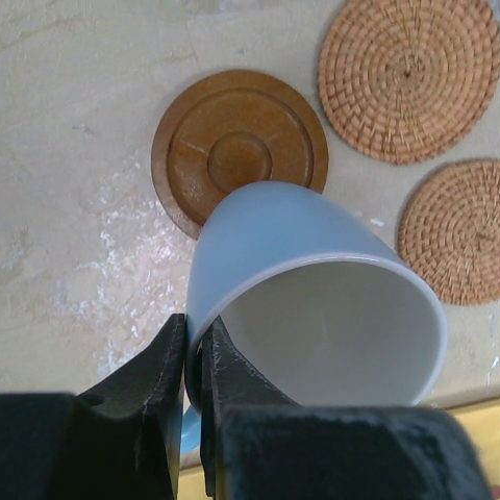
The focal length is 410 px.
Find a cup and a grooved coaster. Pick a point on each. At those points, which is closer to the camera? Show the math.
Cup: at (319, 281), depth ≈ 19.4 cm
Grooved coaster: at (234, 145), depth ≈ 25.1 cm
Compare the depths: 19.4 < 25.1
Closer: cup
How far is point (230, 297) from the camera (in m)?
0.109
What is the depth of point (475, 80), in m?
0.240
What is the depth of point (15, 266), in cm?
28.3
